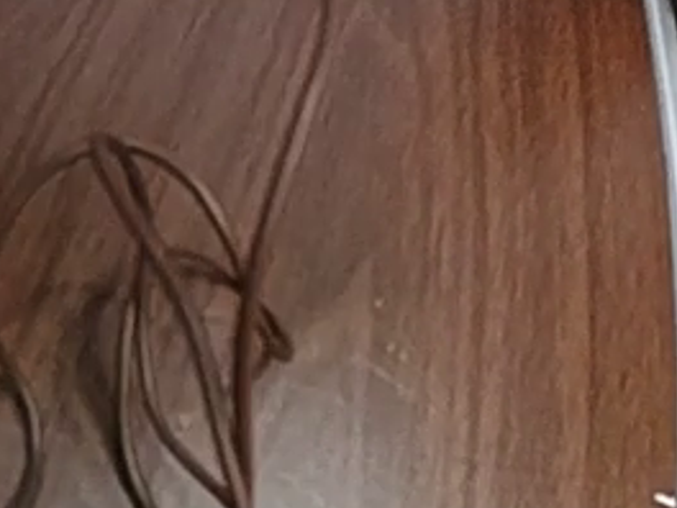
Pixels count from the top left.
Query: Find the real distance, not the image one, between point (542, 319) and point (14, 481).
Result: I'd say 109 mm.
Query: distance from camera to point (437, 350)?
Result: Estimated at 157 mm.
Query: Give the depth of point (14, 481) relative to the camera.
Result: Roughly 110 mm.
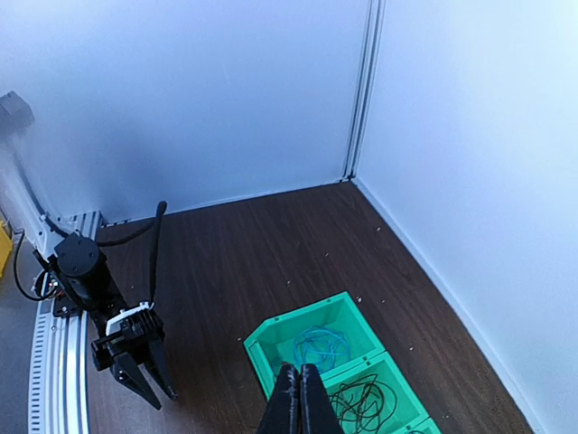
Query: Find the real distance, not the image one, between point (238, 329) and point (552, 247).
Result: I'd say 541 mm.
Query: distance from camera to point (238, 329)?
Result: Estimated at 505 mm.
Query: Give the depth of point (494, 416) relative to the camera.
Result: Roughly 375 mm.
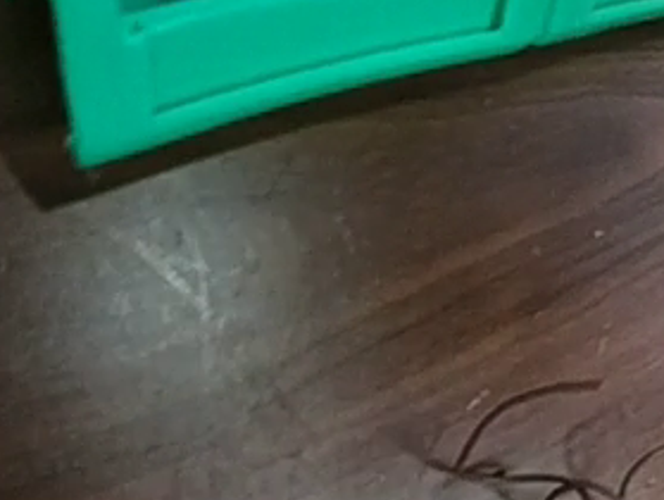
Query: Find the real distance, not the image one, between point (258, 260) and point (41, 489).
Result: I'd say 73 mm.
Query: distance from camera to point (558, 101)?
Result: Estimated at 237 mm.
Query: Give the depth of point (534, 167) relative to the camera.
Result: Roughly 228 mm.
